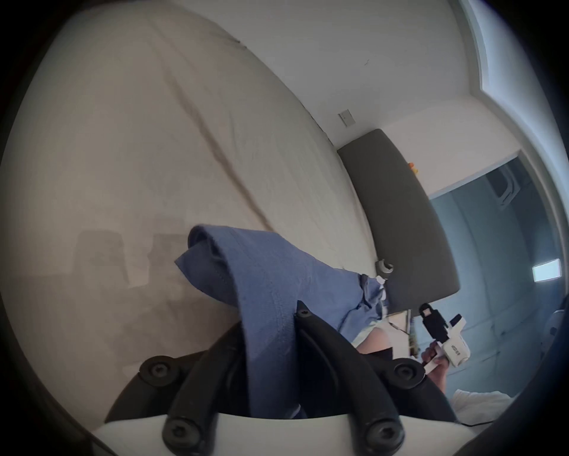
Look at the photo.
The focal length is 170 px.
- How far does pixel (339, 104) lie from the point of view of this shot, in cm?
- 109.3 cm.
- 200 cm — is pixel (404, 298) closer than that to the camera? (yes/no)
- Yes.
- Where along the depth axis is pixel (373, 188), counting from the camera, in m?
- 1.154 m.
